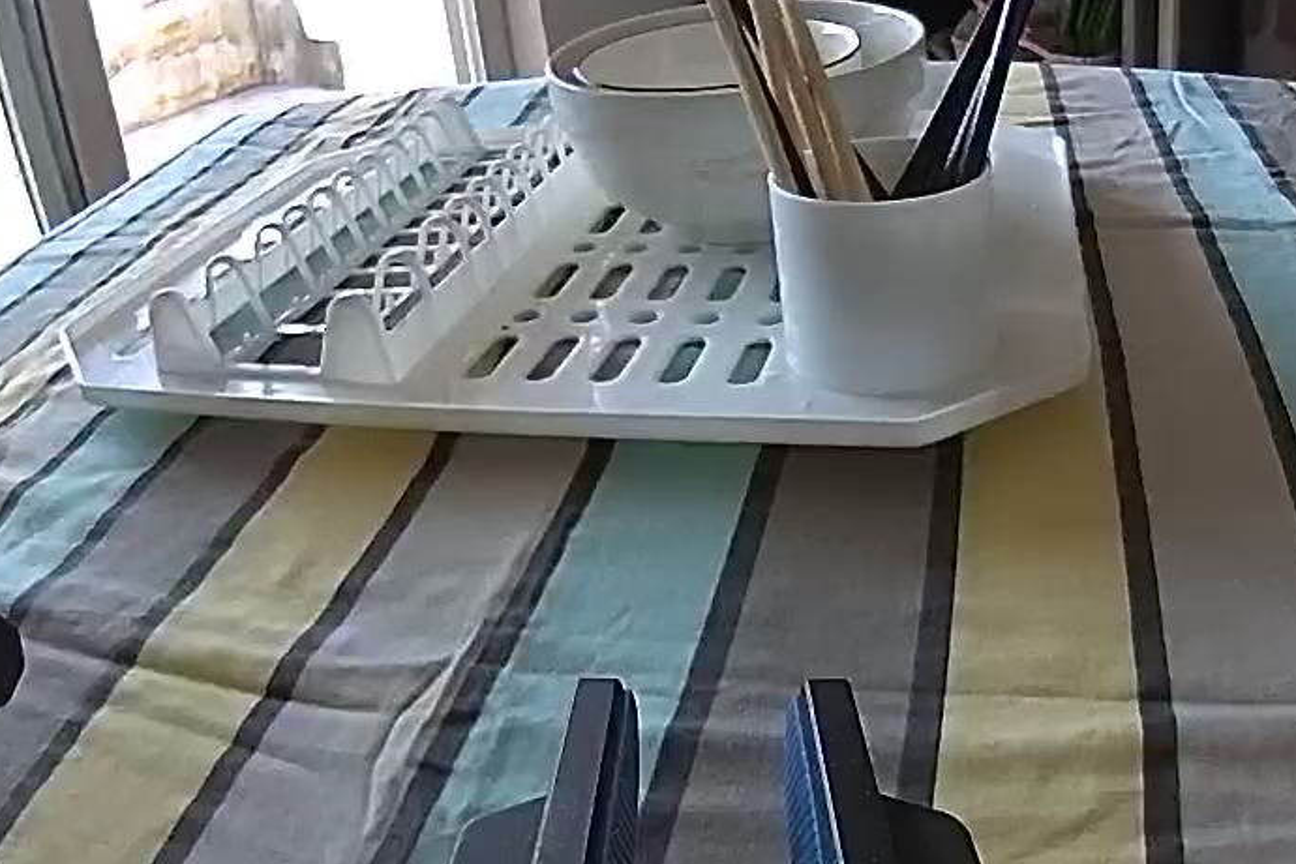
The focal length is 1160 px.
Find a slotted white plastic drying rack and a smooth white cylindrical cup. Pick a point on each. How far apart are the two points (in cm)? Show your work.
Slotted white plastic drying rack: at (475, 308), depth ≈ 43.4 cm
Smooth white cylindrical cup: at (891, 298), depth ≈ 32.6 cm
Offset in the image plane ≈ 14.0 cm
Depth offset = 43.4 - 32.6 = 10.8 cm
Total distance = √(offset in the image plane² + depth offset²) = √(14.0² + 10.8²) = 17.7 cm
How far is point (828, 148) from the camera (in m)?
0.35
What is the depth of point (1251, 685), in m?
0.24
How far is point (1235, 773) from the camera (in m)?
0.22
